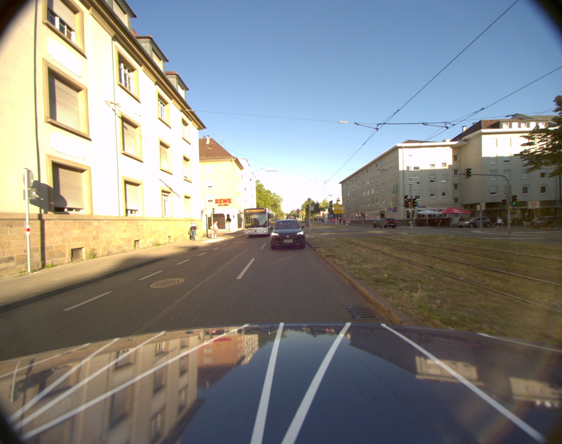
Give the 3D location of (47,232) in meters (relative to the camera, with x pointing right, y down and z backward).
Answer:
(-8.19, 0.30, -6.89)

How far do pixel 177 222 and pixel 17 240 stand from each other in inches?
370

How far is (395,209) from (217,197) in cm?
3377

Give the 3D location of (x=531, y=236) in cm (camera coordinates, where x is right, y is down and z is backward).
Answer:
(1769, 87, -1398)

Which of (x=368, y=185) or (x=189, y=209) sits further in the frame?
(x=368, y=185)

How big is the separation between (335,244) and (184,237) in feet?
39.9

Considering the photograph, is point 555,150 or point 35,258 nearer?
point 35,258

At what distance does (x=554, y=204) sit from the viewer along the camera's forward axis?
3260 centimetres

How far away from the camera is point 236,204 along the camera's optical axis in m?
36.7

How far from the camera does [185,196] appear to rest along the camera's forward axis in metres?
16.9

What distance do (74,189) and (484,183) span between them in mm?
49830

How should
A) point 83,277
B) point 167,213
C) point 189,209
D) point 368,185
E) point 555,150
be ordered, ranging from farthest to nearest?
point 368,185, point 189,209, point 167,213, point 555,150, point 83,277

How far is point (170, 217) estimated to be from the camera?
14.8 meters

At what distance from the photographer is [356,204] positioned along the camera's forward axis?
58418 millimetres

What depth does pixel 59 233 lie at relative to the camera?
285 inches

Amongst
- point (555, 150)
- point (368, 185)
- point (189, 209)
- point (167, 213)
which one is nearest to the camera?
point (555, 150)

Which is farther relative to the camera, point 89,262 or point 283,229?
point 283,229

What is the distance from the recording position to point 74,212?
8142 millimetres

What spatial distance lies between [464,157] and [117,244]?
2020 inches

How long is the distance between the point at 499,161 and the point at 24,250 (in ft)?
175

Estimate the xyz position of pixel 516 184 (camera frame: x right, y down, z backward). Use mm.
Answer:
(39510, -6734, -33283)

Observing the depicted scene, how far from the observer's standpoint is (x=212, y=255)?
10331 mm

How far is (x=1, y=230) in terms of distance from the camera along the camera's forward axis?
5.75m
